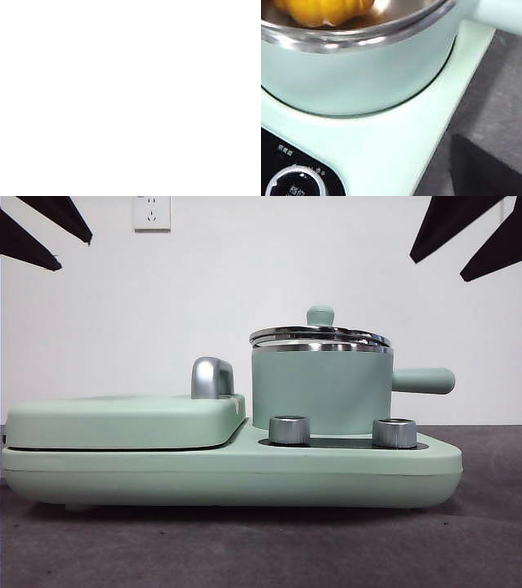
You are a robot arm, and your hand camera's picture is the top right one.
<question>When you look at this photo, can you tell me which of the two, the steamer at pixel x=336, y=69 or point x=344, y=178, is positioned farther away from the camera that took it?
A: point x=344, y=178
B: the steamer at pixel x=336, y=69</question>
<answer>A</answer>
<question>When you look at this photo, can you tell me which of the two, point x=286, y=43 or point x=317, y=8, is positioned farther away from the camera that took it?
A: point x=286, y=43
B: point x=317, y=8</question>
<answer>B</answer>
<question>When you look at this photo, can you tell me which of the two, point x=499, y=86 or point x=475, y=61, is positioned farther away from the camera that took it?
A: point x=475, y=61
B: point x=499, y=86</question>
<answer>B</answer>
<question>When you look at this photo, can you tell me which of the two, point x=376, y=108 or point x=263, y=45, is positioned farther away from the camera that took it?
A: point x=263, y=45
B: point x=376, y=108</question>
<answer>B</answer>
